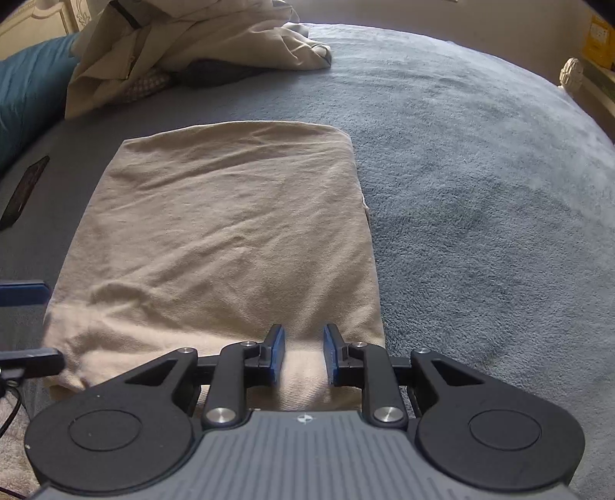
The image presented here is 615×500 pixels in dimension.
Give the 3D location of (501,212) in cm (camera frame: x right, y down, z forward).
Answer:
(17.8, -5.0, 22.0)

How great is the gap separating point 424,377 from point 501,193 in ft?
0.807

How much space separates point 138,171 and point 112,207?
0.135 ft

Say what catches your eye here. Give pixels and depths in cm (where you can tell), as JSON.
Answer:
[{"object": "teal pillow", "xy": [26, 85]}, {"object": "garment", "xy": [230, 231], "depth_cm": 18.5}, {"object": "dark phone", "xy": [22, 189]}]

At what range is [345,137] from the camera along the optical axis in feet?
0.797

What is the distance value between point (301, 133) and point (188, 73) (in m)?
0.300

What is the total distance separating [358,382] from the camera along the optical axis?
95mm

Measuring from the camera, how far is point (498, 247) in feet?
0.663

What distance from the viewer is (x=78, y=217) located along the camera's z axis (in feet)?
0.826

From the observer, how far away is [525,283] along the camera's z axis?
185mm

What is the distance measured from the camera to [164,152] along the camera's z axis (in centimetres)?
22.5

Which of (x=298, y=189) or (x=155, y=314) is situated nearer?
(x=155, y=314)

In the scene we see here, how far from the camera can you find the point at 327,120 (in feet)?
0.975

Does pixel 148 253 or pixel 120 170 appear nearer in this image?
pixel 148 253

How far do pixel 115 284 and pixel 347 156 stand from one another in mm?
201

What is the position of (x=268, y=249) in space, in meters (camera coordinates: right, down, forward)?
(-0.024, -0.011, 0.181)

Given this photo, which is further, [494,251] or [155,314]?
[494,251]

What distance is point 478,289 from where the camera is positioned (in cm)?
18.5
